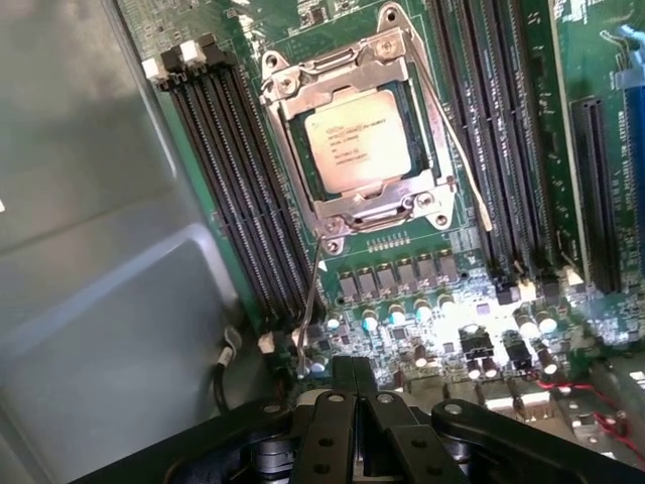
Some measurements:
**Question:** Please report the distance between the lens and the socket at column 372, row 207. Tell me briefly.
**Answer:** The socket at column 372, row 207 lies at roughly 19 centimetres from the camera.

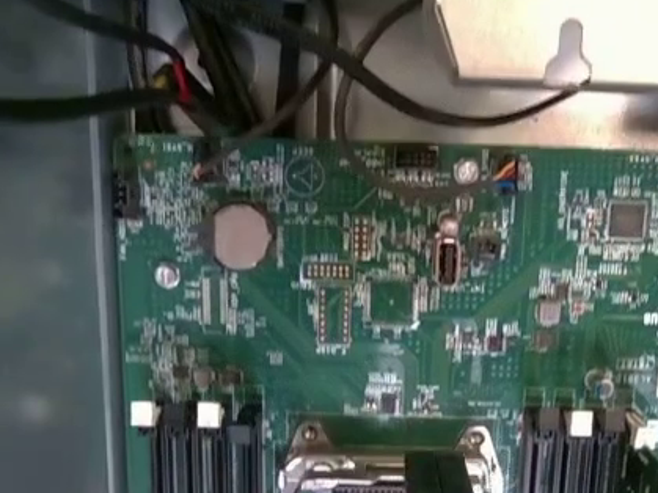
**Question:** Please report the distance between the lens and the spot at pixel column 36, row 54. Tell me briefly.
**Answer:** The spot at pixel column 36, row 54 lies at roughly 16 centimetres from the camera.

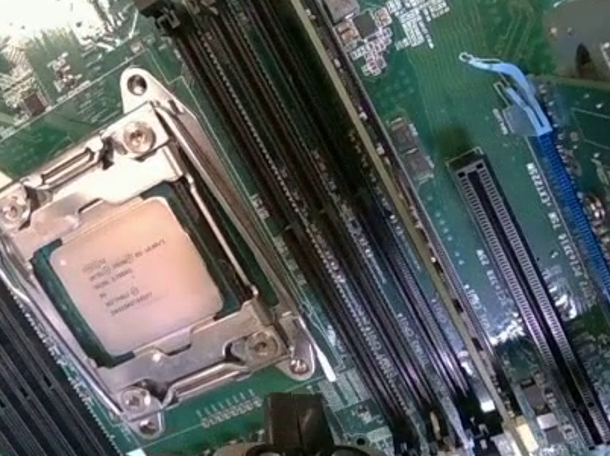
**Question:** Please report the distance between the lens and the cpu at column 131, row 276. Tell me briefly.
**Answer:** The cpu at column 131, row 276 lies at roughly 17 centimetres from the camera.

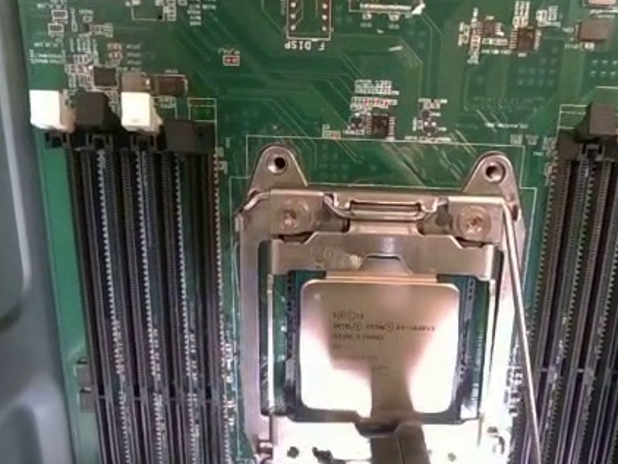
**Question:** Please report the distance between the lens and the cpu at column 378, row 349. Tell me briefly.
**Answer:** The cpu at column 378, row 349 lies at roughly 15 centimetres from the camera.

